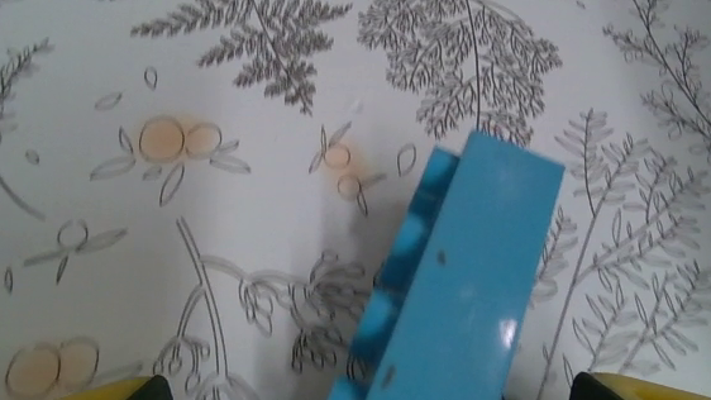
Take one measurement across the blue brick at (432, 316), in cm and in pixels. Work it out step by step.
Actual size ≈ 2.4 cm
Endpoints: (370, 299), (517, 341)
Size in the image = √((517 - 370)² + (341 - 299)²) = 153 px
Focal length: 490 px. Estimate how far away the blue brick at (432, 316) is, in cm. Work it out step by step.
Depth = focal length × actual size / size in the image = 490 × 2.4 / 153 = 7.7 cm
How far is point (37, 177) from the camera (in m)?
0.114
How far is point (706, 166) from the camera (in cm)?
13.4
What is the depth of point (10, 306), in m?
0.102
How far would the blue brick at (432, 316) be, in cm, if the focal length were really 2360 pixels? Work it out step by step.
Depth = focal length × actual size / size in the image = 2360 × 2.4 / 153 = 37.0 cm
